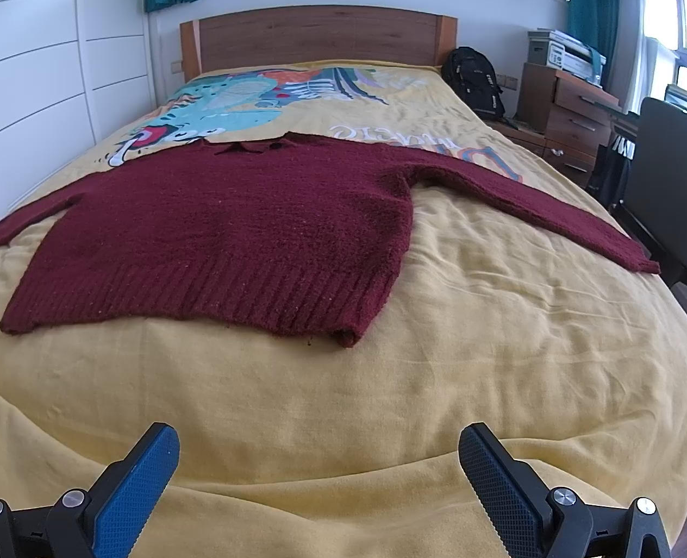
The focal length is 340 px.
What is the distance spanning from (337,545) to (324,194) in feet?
1.081

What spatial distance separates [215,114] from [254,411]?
1.000 meters

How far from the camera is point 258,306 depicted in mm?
238

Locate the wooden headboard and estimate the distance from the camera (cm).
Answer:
(318, 37), 153.0 cm

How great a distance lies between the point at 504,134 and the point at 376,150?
4.731ft

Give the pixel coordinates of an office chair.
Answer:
[671,184]

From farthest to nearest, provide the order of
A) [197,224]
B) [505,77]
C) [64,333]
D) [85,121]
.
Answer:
1. [505,77]
2. [85,121]
3. [197,224]
4. [64,333]

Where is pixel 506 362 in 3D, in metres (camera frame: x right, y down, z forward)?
(0.118, 0.056, 0.213)

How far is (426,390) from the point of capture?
199mm

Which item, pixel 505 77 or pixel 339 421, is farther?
pixel 505 77

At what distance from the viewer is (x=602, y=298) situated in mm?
278

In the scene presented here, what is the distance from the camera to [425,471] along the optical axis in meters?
0.158

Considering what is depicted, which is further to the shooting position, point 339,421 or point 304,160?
point 304,160

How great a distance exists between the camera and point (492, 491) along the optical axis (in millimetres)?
75

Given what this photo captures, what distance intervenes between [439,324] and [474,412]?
7.3cm

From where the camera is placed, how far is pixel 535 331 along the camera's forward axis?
0.241 m

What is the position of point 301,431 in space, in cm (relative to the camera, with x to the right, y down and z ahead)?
(-2.4, 8.8, 17.8)

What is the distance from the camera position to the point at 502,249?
31.4 centimetres

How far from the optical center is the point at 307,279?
257 mm
